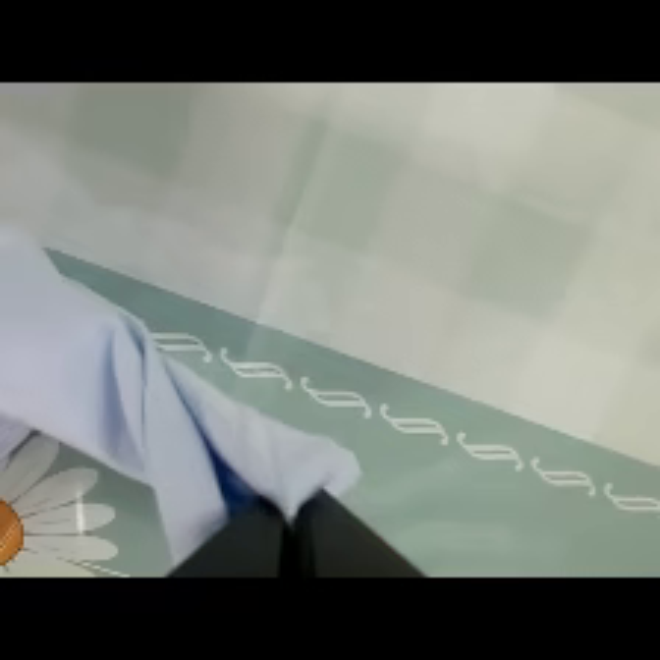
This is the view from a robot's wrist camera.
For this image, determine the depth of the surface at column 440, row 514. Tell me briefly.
312 millimeters, roughly.
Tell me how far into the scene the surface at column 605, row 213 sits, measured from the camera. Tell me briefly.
265 millimeters, roughly.
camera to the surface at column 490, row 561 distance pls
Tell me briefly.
Looks like 321 millimeters.
